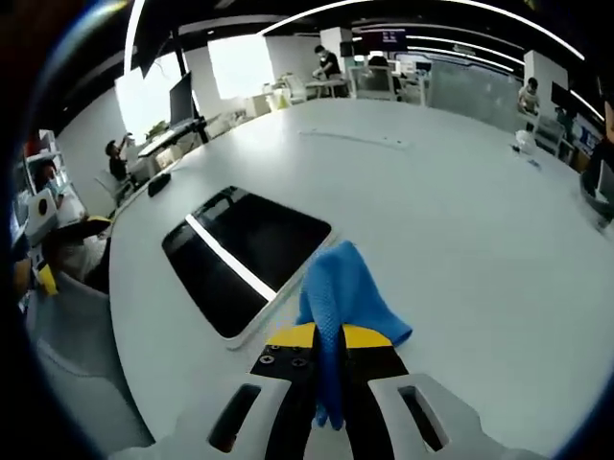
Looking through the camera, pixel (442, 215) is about 0.213m away.
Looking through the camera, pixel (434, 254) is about 0.178m away.
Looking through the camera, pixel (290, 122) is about 0.614m away.
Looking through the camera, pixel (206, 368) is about 0.124m away.
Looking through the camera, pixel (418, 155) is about 0.329m away.
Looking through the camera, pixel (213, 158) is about 0.478m away.
